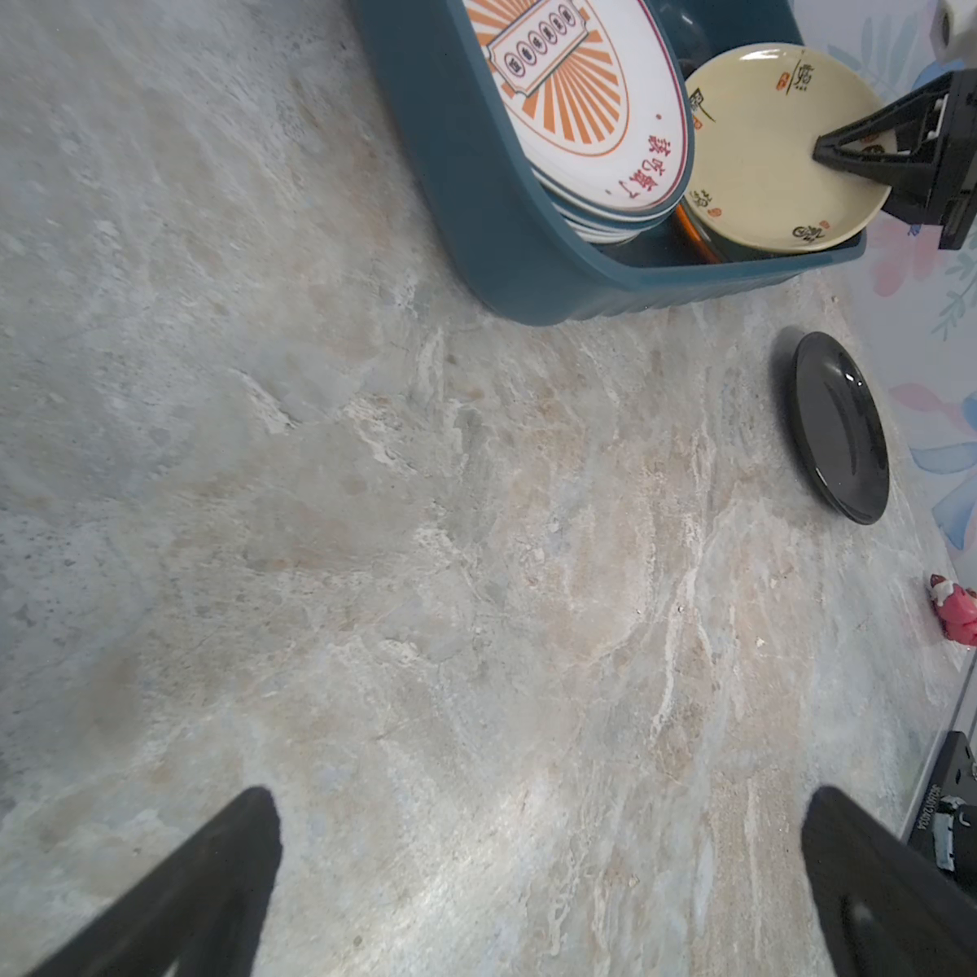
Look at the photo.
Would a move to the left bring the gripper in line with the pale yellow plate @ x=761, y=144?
no
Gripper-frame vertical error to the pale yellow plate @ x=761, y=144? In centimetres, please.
Move the gripper 12.2 cm up.
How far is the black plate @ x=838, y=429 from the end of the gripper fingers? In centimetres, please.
It's 43.7 cm.
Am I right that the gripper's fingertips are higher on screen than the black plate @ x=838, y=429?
No.
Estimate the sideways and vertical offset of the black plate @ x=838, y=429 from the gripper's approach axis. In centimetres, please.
Shift 23.8 cm right and 6.7 cm down.
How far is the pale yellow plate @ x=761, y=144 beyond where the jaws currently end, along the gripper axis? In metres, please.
0.380 m.
